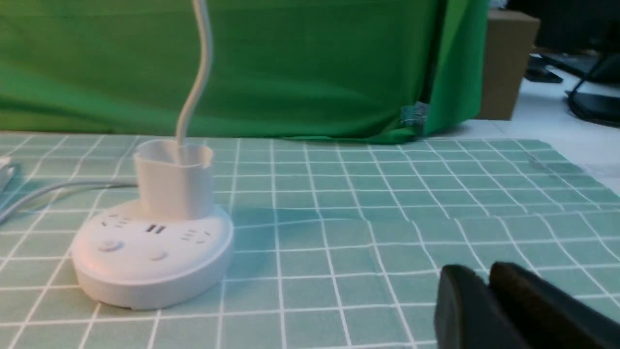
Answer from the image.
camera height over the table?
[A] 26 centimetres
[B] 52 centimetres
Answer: [A]
